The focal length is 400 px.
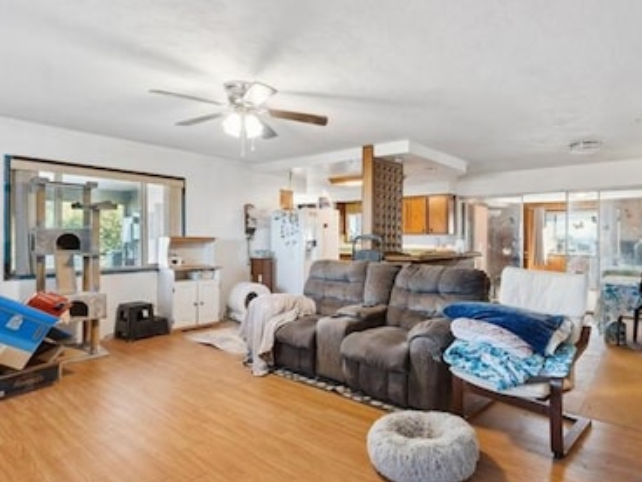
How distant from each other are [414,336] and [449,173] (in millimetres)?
4463

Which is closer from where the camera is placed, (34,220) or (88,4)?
(88,4)

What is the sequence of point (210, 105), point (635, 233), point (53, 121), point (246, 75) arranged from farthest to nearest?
point (635, 233) → point (53, 121) → point (210, 105) → point (246, 75)

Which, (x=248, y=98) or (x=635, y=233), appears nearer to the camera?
(x=248, y=98)

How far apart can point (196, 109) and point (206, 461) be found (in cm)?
305

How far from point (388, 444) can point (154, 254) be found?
15.8ft

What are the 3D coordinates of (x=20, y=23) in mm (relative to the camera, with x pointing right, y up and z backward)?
(-1654, 1224, -2561)

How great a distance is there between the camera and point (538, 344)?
2241mm

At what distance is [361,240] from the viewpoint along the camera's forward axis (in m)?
4.99

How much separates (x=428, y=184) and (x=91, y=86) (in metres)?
5.79

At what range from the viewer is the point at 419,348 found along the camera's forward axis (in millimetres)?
2716

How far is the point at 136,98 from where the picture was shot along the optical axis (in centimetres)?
381

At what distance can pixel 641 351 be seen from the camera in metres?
3.97

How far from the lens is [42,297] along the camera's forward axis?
13.7 feet

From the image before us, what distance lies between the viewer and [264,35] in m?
2.46

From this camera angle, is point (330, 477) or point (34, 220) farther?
point (34, 220)

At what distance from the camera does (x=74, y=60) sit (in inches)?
120

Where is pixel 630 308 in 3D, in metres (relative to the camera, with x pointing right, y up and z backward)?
(3.59, -0.78, -4.12)

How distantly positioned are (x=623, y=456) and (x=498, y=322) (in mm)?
1021

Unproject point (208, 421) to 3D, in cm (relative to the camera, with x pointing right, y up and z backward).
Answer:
(-72, -123, -285)

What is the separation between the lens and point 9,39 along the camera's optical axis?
9.12 feet

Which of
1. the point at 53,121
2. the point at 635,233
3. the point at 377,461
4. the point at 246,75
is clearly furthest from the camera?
the point at 635,233

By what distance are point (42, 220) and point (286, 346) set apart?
316 centimetres
